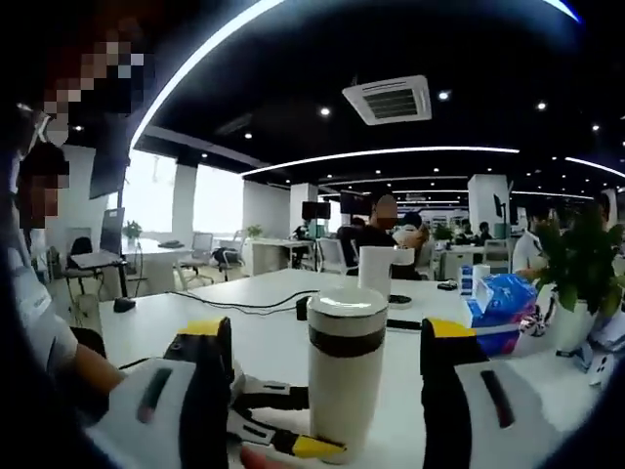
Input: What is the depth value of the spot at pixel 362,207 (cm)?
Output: The camera is 351.1 cm from the spot at pixel 362,207.
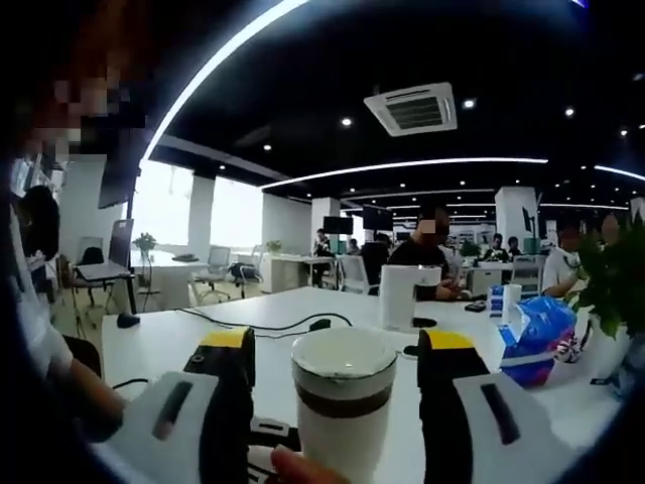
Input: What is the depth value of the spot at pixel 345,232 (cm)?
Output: The camera is 445.8 cm from the spot at pixel 345,232.
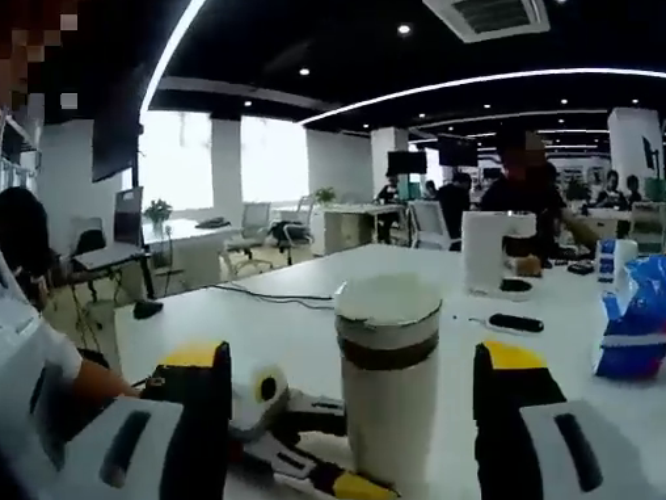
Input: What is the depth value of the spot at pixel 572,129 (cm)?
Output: The camera is 385.9 cm from the spot at pixel 572,129.
